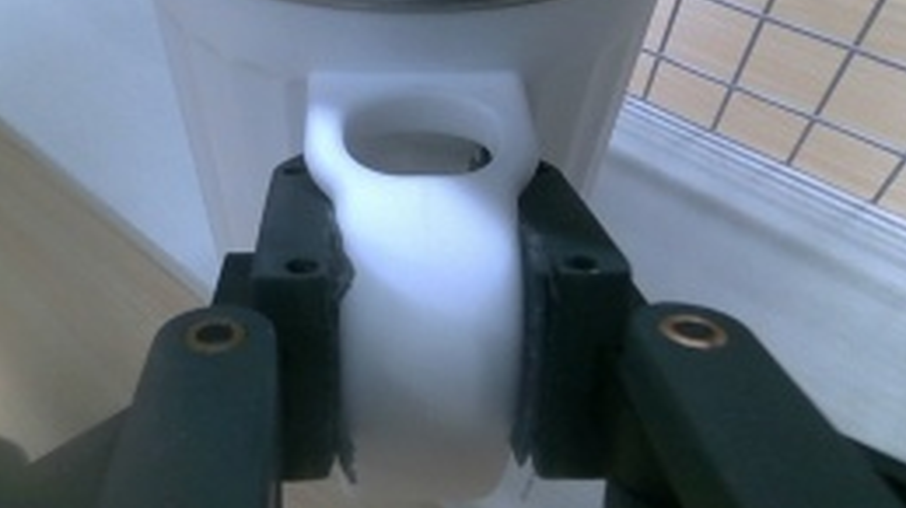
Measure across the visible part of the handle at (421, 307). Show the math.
Physical span ≈ 5.0 cm
Edge pixels: (421, 75), (421, 495)
Span in the image = 495 − 75 = 420 px
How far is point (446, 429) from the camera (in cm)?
8.0
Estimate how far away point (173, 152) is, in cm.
25.2
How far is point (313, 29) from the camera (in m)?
0.10
